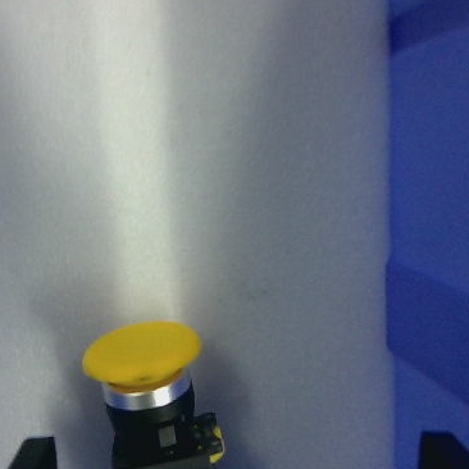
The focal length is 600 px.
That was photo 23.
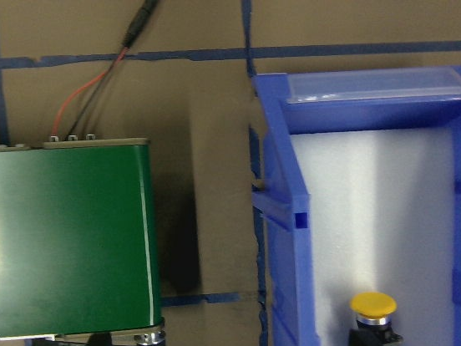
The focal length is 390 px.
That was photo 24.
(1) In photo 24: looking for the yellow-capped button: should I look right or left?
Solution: right
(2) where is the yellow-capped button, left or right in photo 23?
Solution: left
